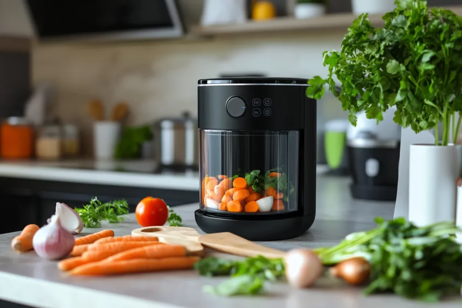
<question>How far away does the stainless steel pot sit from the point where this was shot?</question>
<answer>roughly 2.75 m</answer>
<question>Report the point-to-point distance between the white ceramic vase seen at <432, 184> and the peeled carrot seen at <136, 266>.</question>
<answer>roughly 0.49 m</answer>
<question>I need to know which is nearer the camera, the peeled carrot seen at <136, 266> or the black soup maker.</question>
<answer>the peeled carrot</answer>
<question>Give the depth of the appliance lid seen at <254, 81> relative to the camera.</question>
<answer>roughly 1.46 m</answer>
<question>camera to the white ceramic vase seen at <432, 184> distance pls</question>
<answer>roughly 1.42 m</answer>
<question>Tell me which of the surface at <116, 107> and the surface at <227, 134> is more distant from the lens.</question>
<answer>the surface at <116, 107></answer>
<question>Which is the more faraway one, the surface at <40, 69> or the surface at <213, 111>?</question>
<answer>the surface at <40, 69></answer>
